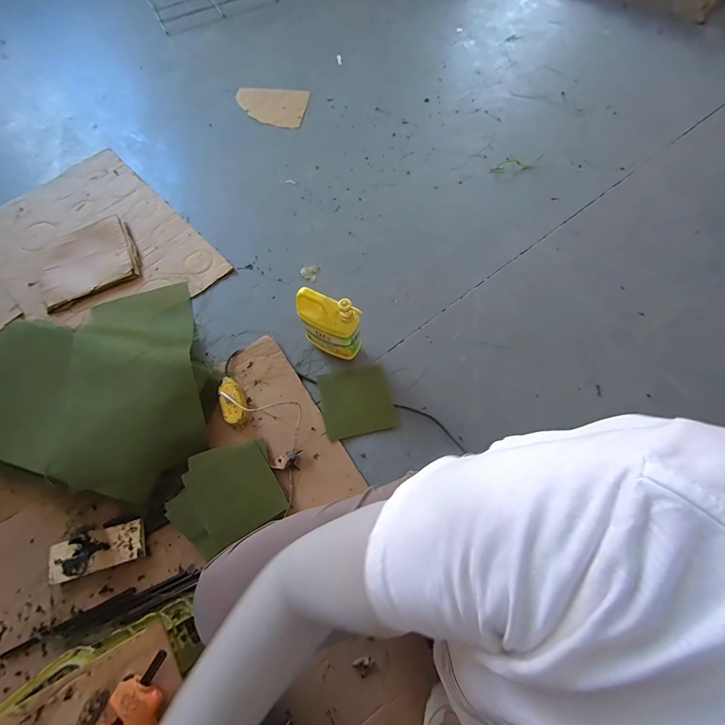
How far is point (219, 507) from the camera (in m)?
0.817
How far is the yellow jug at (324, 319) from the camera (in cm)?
85.6
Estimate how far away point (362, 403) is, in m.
0.922
